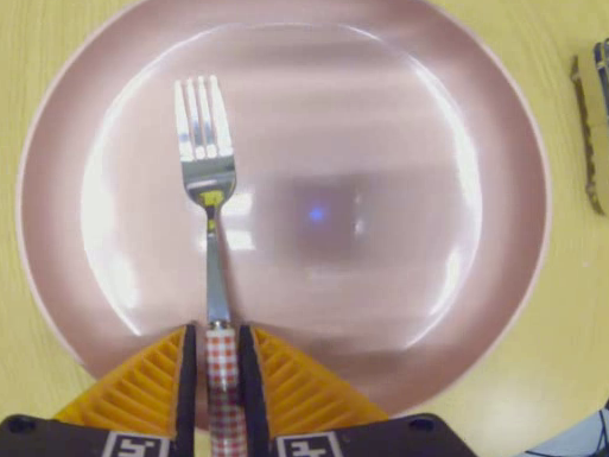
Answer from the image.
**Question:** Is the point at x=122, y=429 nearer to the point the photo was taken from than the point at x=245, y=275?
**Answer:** Yes

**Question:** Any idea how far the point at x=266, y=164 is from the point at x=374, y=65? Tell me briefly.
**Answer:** Straight line: 6.5 centimetres.

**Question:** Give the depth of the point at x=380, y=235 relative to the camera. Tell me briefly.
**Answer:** 14.3 centimetres from the camera.

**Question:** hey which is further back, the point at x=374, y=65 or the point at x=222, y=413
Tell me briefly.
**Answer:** The point at x=374, y=65, I'd say.

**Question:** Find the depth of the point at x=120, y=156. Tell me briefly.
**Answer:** 13.1 centimetres.

